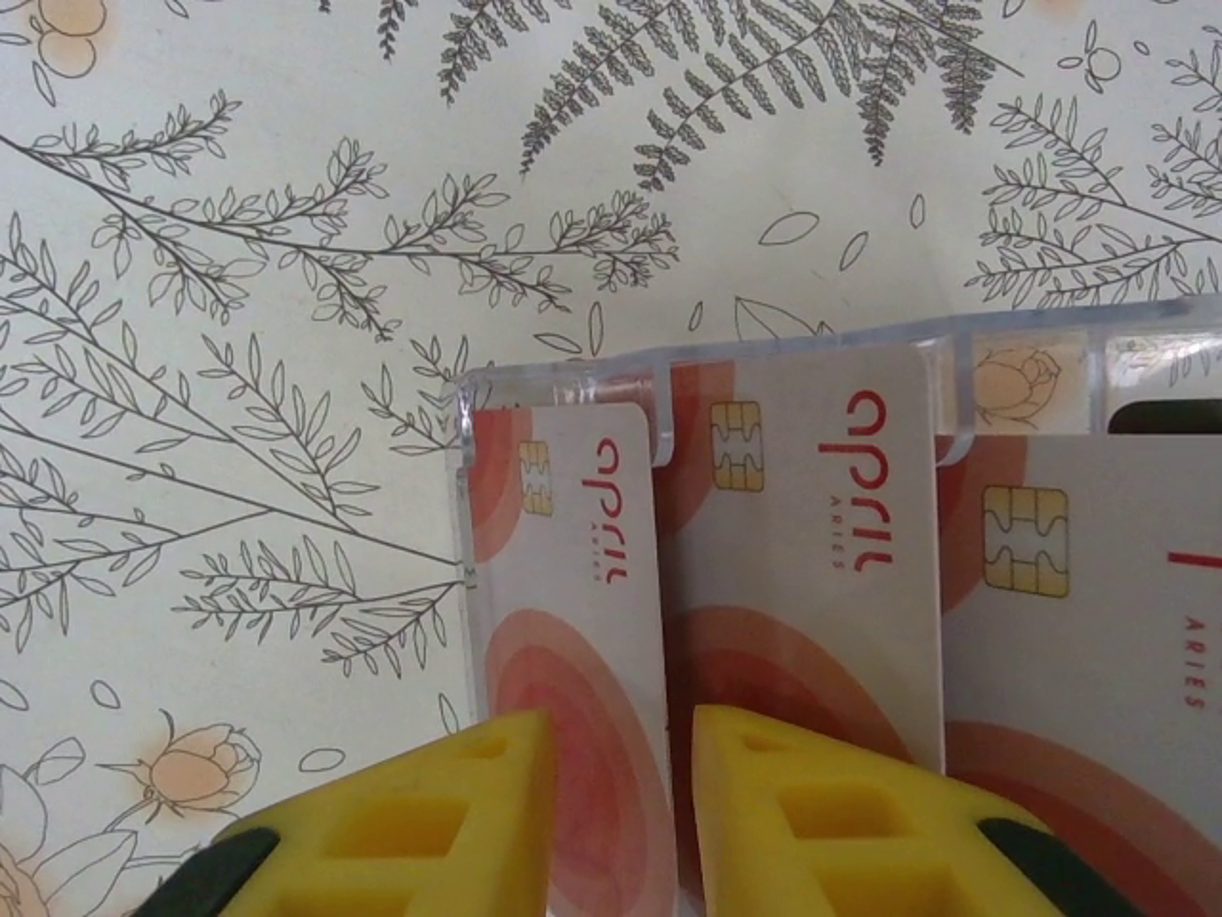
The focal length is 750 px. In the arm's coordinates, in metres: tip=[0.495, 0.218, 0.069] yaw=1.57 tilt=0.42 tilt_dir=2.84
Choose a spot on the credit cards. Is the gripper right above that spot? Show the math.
Credit cards: pixel (802, 518)
Where the gripper would land: (619, 723)
Offset right in the image ≈ 0.020 m
Offset up in the image ≈ 0.028 m
Image right, in the arm's axes = (cos(yaw), sin(yaw)) = (cos(1.57), sin(1.57)) = (0.001, 1.000)
Image up, in the arm's axes = (-sin(yaw), cos(yaw)) = (-1.000, 0.001)
Move = offset right × image right + offset up × image up = 0.020 × (0.001, 1.000) + 0.028 × (-1.000, 0.001) = (-0.028, 0.020) m
Goal = tip + move = (0.495, 0.218) + (-0.028, 0.020) = (0.467, 0.238) m
Length of the move = √((-0.028)² + 0.020²) = 0.034 m
Lined up (within 0.02 m)? 0.034 ≥ 0.02, so no
